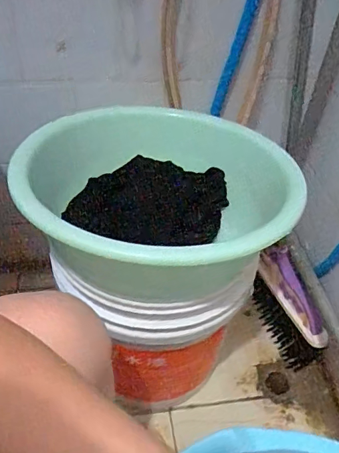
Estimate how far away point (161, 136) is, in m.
0.512
